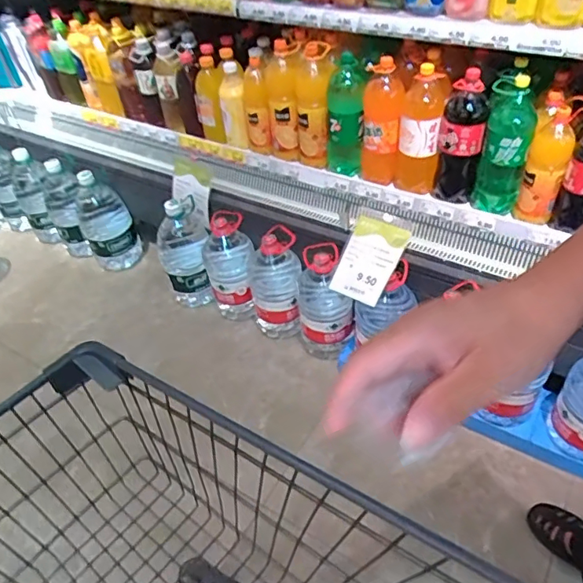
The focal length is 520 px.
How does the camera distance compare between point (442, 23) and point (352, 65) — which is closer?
point (442, 23)

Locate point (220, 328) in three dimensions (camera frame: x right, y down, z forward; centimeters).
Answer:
(-21.9, 11.2, 159.4)

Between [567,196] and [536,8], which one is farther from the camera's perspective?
[567,196]

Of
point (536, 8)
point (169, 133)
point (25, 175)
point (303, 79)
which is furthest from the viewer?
point (25, 175)

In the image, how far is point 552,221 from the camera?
3.902ft

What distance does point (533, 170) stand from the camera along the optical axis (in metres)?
1.123

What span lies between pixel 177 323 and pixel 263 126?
64.6 centimetres

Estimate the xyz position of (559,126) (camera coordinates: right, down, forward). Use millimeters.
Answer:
(553, -342, 1071)

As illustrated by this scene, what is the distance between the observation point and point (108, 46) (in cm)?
175.7

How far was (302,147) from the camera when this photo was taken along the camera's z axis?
139.3 centimetres

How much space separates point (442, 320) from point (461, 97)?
99.8 cm

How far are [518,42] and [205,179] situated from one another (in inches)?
34.40

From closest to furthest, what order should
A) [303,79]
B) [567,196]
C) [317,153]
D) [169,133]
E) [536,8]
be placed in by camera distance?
[536,8] < [567,196] < [303,79] < [317,153] < [169,133]

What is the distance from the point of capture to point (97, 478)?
71.3cm

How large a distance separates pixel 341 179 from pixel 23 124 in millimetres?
1473

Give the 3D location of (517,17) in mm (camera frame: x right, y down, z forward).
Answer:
(447, -542, 1027)

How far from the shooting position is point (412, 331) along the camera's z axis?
0.294m

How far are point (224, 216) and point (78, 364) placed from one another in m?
0.899

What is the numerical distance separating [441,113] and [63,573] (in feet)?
3.668

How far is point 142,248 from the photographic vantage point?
1.867m

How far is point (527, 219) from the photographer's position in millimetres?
1200

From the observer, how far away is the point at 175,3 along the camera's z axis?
1546 millimetres

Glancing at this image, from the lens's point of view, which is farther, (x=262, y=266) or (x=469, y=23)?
(x=262, y=266)
